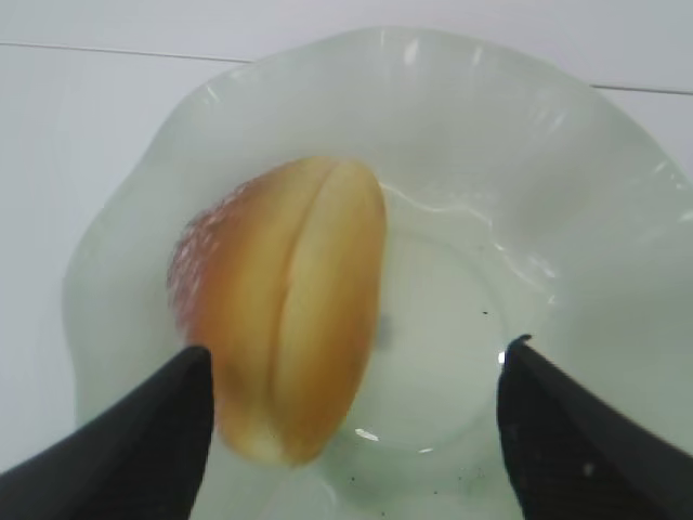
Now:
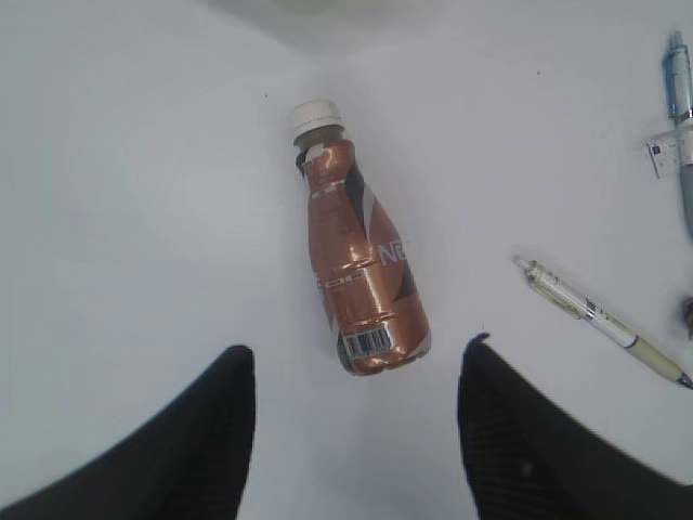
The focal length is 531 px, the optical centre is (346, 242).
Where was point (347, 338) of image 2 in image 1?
out of view
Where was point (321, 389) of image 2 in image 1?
out of view
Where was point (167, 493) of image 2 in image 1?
on the gripper
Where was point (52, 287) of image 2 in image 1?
out of view
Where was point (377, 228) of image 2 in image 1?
out of view
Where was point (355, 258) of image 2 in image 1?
out of view
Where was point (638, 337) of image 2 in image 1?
out of view
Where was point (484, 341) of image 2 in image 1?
on the gripper
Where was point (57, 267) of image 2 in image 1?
out of view
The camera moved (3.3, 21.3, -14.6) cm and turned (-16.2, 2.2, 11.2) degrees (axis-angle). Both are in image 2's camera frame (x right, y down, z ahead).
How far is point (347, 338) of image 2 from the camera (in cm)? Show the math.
Match in image 1: out of view, so can't triangulate
Depth by eye ≈ 30.3 cm
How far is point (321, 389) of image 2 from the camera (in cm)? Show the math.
Match in image 1: out of view, so can't triangulate
Depth by eye ≈ 34.8 cm
